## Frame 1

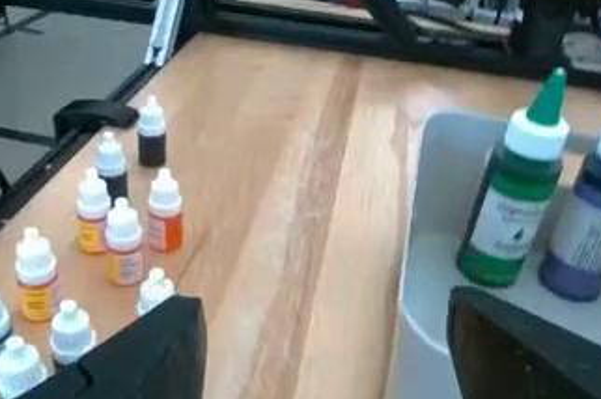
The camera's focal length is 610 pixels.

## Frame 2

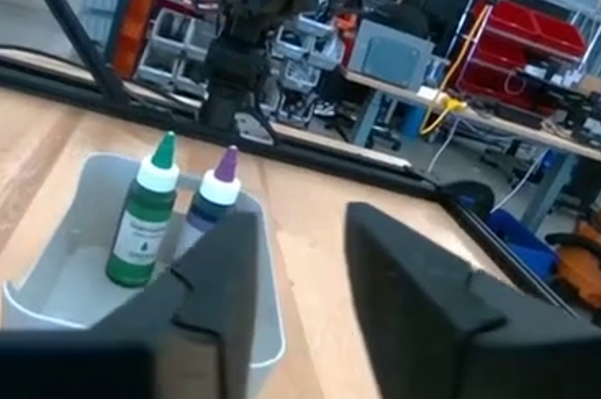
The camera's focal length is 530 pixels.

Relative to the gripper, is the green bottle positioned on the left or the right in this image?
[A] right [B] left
B
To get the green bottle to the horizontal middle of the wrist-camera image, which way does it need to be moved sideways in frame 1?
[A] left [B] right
A
